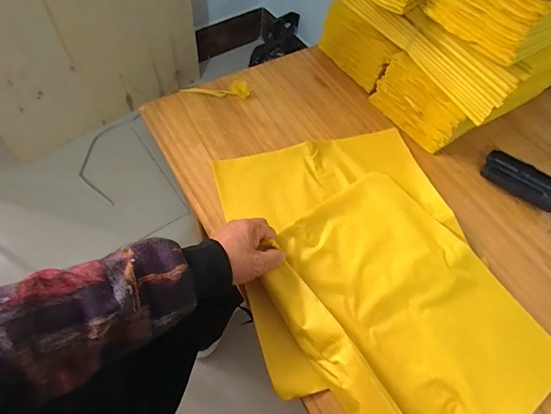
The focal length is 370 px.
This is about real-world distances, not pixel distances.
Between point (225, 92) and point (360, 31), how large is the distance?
0.235 metres

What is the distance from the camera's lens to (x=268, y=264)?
40.4 centimetres

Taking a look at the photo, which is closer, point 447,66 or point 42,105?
point 447,66

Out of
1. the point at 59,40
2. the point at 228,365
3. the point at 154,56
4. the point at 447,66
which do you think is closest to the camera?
the point at 447,66

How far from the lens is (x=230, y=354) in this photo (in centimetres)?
83.0

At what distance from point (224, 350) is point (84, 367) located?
0.564m

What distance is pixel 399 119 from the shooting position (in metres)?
0.599

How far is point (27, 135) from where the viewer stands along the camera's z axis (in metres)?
0.979

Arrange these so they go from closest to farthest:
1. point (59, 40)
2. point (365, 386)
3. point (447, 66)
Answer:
point (365, 386) < point (447, 66) < point (59, 40)

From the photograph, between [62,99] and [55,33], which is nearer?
[55,33]

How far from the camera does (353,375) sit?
14.91 inches

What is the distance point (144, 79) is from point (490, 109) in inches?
37.13

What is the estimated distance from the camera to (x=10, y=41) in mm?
840

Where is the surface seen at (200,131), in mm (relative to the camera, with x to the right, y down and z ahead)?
(-114, -114, 564)

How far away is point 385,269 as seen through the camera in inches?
18.09

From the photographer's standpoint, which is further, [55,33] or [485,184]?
[55,33]

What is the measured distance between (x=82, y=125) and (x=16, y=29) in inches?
11.66

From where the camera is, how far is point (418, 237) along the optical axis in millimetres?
479

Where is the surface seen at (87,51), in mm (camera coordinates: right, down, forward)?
(-493, -406, 958)

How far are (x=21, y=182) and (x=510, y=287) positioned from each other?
1119mm

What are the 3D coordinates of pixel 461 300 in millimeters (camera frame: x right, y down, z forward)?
(218, 110, 449)

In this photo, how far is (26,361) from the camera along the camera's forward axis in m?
0.261

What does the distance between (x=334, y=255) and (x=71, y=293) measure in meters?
0.294
